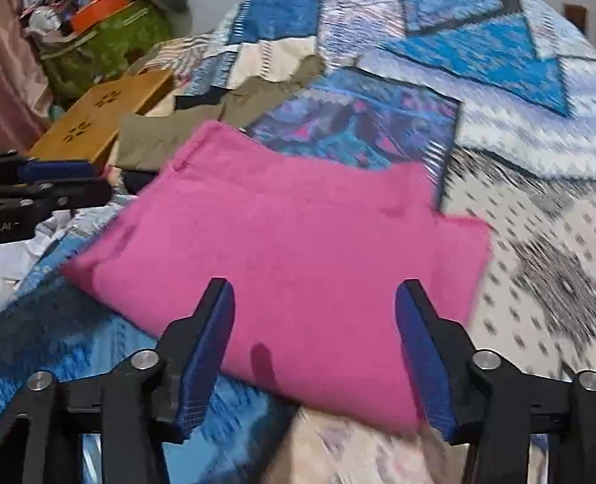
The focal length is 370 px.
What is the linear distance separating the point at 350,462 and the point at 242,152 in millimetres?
225

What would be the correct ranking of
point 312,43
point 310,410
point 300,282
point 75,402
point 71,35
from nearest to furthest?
point 75,402 < point 310,410 < point 300,282 < point 312,43 < point 71,35

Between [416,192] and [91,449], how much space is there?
22.9cm

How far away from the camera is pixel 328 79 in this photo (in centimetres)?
37.9

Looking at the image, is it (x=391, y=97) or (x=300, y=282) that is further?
(x=391, y=97)

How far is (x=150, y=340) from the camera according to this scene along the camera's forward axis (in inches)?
7.35

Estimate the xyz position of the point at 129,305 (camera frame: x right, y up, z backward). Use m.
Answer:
(-0.096, -0.038, -0.196)

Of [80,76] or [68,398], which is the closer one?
[68,398]

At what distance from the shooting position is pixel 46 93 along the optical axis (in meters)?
1.453

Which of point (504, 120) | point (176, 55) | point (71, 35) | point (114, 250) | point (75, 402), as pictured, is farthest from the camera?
point (71, 35)

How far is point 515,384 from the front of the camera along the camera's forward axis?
65mm

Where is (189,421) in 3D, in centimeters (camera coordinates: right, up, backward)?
(-2.4, -4.0, -7.3)

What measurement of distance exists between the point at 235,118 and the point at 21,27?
180.0 centimetres

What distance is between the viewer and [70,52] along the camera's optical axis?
132.3cm

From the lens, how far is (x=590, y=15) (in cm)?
99.5

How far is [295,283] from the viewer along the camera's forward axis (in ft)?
0.610

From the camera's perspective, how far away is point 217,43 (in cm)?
71.5

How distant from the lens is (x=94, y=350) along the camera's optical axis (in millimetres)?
185

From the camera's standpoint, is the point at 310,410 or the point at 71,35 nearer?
the point at 310,410

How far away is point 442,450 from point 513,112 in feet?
1.158

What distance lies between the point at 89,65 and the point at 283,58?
1.256 metres

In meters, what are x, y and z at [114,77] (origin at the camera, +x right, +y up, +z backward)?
(-0.839, 0.710, -1.404)

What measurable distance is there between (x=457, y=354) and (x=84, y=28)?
1.761 meters
